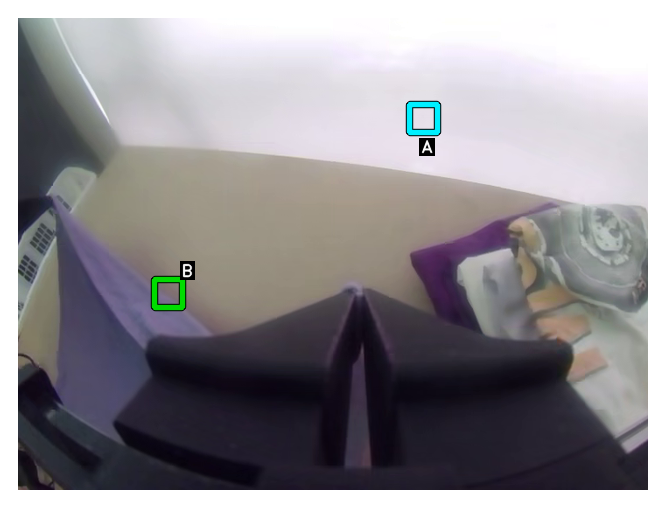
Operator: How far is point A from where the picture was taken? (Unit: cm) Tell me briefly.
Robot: Point A lies at roughly 45.9 cm from the camera.
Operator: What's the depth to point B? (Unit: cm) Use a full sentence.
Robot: The picture puts point B at a depth of 40.7 cm.
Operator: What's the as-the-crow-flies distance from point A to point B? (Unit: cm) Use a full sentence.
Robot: Point B lies at a distance from point A of about 50.3 cm.
